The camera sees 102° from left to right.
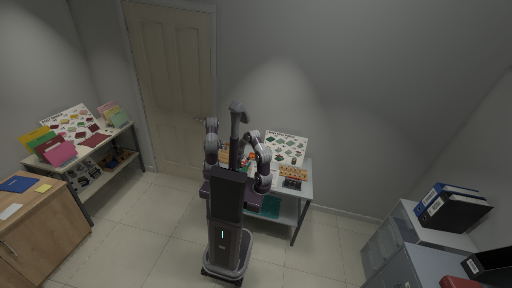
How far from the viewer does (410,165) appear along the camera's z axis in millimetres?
2066

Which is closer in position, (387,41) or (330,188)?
(387,41)

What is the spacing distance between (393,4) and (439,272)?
5.581 feet

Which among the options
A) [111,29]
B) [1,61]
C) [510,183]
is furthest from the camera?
[111,29]

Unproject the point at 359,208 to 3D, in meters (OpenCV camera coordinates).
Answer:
(1.259, 0.785, 2.515)

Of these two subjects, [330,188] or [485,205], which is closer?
[485,205]

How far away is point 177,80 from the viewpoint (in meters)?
2.055

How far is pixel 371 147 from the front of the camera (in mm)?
2041

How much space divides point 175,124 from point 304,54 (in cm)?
156.1

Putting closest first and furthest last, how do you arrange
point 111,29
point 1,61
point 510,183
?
point 510,183, point 1,61, point 111,29

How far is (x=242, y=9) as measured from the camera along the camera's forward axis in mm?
1612

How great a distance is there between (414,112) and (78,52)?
10.451 ft

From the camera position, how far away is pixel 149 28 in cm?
183.5

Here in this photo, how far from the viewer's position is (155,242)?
2101 mm

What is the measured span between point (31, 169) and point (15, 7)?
4.167 feet

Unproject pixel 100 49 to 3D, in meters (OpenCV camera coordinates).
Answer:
(-1.527, -0.928, 2.030)

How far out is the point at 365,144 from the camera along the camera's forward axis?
2.036 metres

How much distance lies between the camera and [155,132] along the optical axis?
2486 mm

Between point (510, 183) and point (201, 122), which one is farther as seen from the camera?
point (201, 122)

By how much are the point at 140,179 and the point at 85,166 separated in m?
0.693

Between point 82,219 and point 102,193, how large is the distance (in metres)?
0.627

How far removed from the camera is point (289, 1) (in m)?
1.526

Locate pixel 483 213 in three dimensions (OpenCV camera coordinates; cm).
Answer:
(153.3, 46.8, 139.3)
